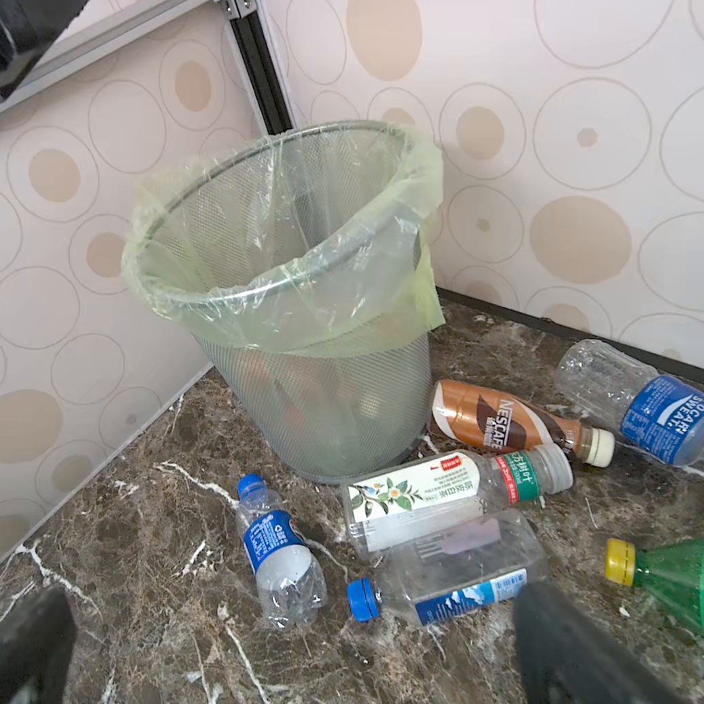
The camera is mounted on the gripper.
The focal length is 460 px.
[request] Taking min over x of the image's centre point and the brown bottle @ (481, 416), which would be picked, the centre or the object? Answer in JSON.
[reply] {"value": "the centre"}
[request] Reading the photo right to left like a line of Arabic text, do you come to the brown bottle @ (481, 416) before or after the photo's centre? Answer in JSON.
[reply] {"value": "before"}
